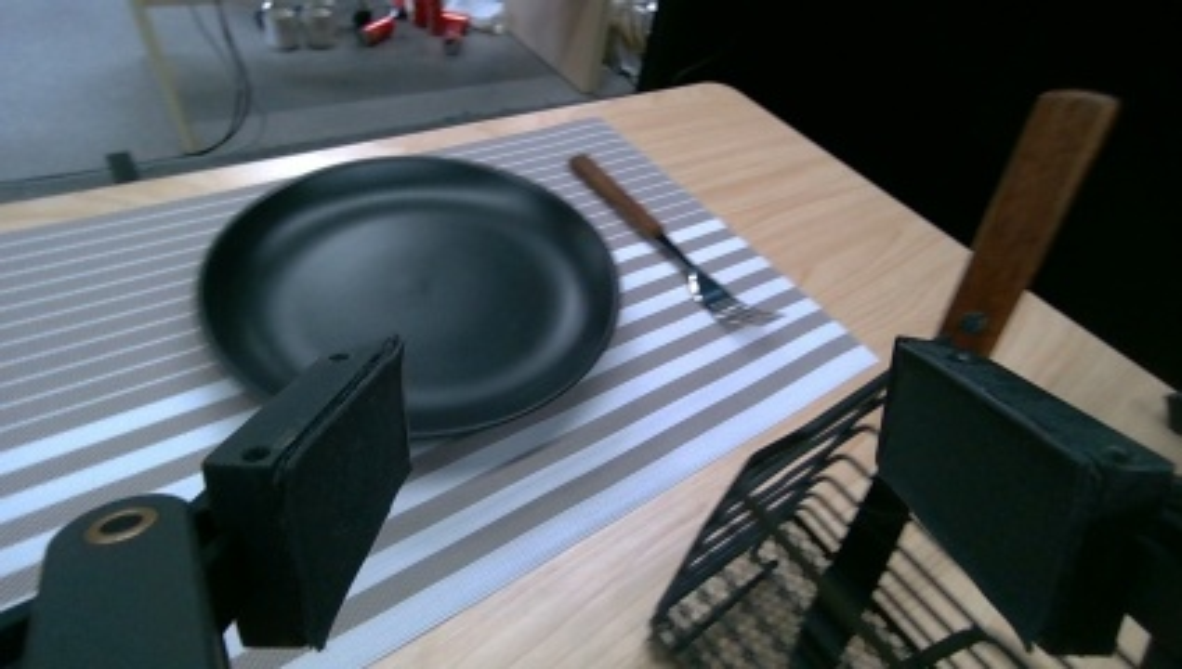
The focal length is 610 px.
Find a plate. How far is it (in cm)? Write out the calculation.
Location: (408, 288)
Edges: (221, 232), (603, 347)
Size in the image = √((603 - 221)² + (347 - 232)²) = 399 px
Real size ≈ 20.6 cm
Distance = focal length × real size / size in the image = 610 × 20.6 / 399 = 31.5 cm
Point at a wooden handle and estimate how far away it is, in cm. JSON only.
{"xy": [1021, 210], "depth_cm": 15.5}
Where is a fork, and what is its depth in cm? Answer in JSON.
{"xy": [639, 216], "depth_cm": 41.2}
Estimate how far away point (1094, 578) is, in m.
0.065
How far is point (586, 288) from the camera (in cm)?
34.5
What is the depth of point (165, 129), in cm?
153.9
